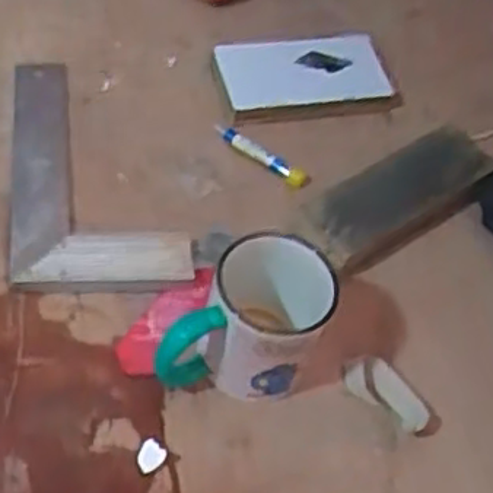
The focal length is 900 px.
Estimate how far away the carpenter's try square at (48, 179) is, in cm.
73.8
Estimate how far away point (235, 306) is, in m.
0.573
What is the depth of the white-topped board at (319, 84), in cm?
80.1
